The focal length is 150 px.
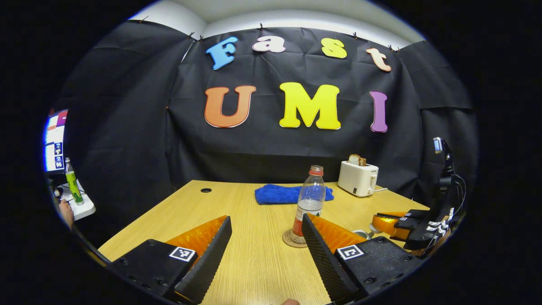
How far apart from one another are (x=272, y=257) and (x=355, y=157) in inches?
26.70

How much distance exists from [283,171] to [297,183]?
4.23 inches

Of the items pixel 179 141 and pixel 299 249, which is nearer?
pixel 299 249

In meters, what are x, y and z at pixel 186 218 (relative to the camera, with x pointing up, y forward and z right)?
(-0.228, 0.355, -0.260)

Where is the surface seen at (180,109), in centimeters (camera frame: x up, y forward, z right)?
(28.7, 69.8, -52.2)

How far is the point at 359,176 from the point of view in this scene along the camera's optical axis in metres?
0.578

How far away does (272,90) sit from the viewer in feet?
2.429

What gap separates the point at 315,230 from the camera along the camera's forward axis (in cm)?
10.2

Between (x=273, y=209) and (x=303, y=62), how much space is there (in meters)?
0.913

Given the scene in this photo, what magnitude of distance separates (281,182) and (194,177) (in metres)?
0.501

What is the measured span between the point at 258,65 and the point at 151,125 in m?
0.729

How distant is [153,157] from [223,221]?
75.7 cm

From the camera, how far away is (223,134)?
73.3 centimetres

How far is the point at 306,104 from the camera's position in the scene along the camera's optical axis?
0.736 metres

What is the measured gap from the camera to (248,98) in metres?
0.744

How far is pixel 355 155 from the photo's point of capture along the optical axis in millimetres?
703

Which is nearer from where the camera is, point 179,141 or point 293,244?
point 293,244

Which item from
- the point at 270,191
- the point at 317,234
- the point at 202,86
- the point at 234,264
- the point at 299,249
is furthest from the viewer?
the point at 202,86

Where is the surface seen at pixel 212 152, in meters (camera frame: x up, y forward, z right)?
(0.003, 0.735, -0.312)

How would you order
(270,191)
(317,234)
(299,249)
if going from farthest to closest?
(270,191)
(299,249)
(317,234)

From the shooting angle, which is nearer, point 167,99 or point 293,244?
point 293,244

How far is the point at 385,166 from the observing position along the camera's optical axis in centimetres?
72.3

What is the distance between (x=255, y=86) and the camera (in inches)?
29.37
